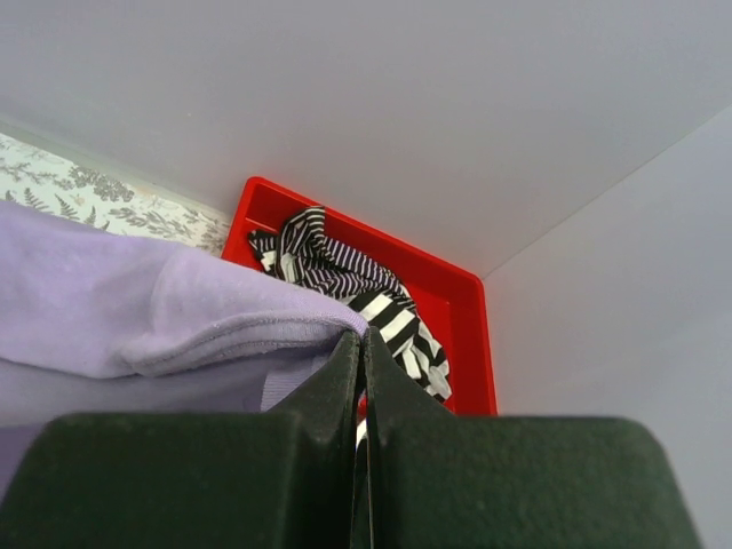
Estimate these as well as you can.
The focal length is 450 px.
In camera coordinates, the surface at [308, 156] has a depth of 61.8 centimeters.
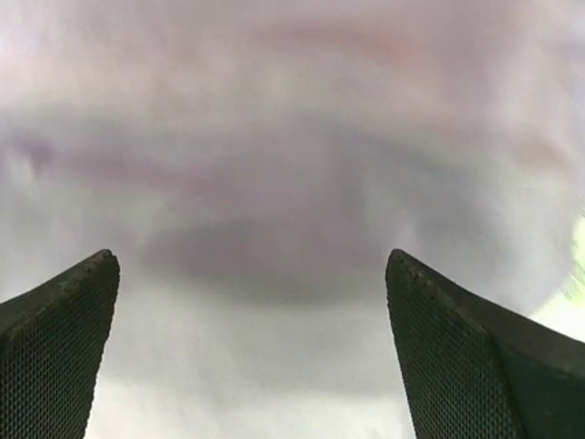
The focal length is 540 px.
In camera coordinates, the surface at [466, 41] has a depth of 15.2 centimeters.
